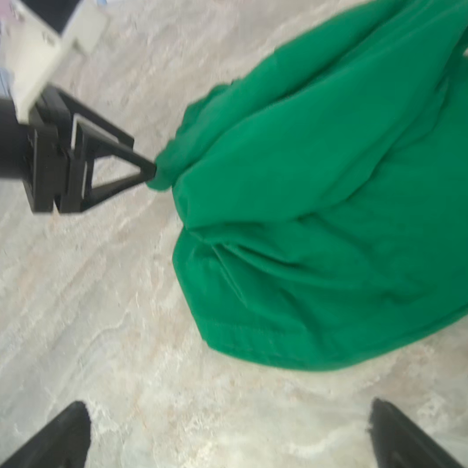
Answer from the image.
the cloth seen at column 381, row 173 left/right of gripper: right
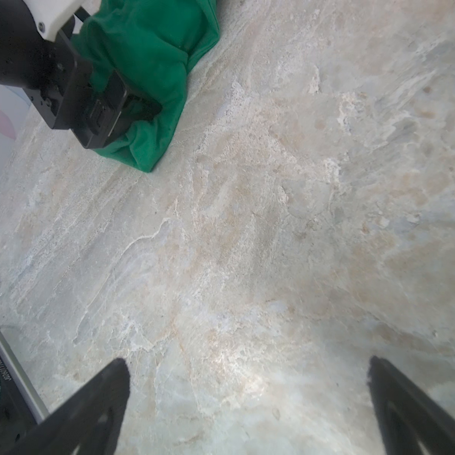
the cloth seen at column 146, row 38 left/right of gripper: left
